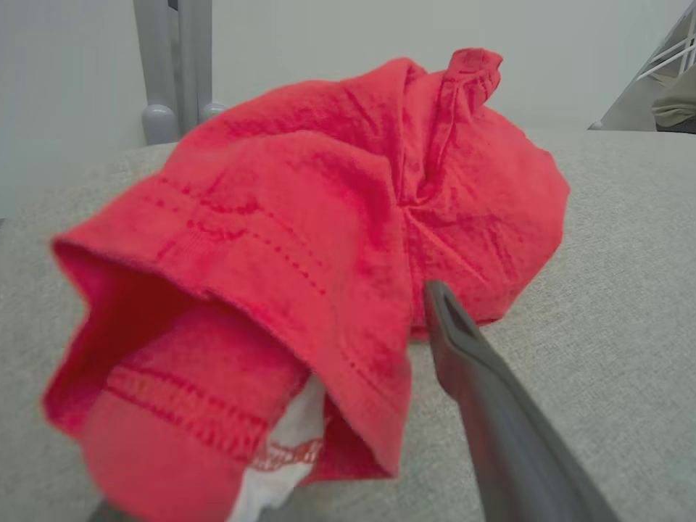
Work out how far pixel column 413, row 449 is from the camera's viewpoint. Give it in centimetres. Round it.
12
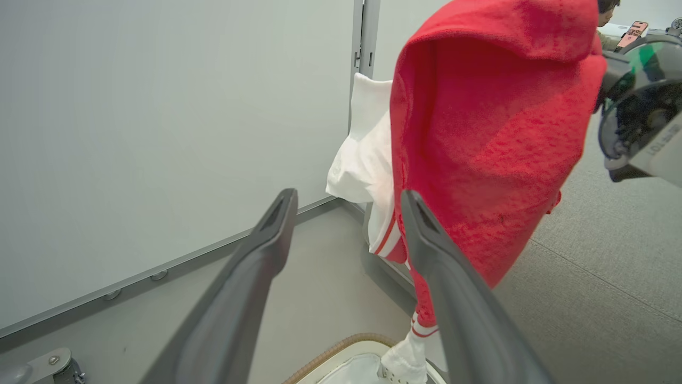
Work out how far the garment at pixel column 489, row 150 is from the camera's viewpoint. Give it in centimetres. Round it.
15
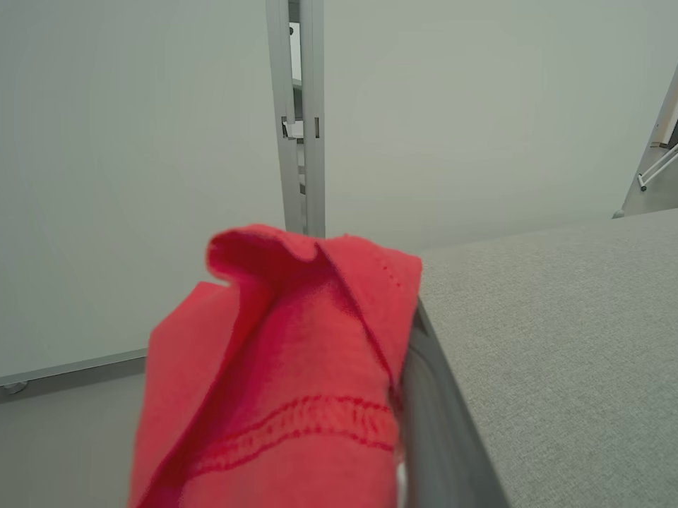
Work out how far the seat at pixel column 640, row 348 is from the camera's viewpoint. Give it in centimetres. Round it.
26
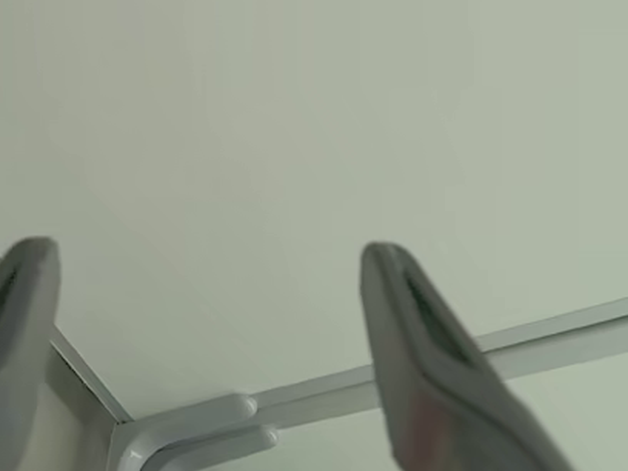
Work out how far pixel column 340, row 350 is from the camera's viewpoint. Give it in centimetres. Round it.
90
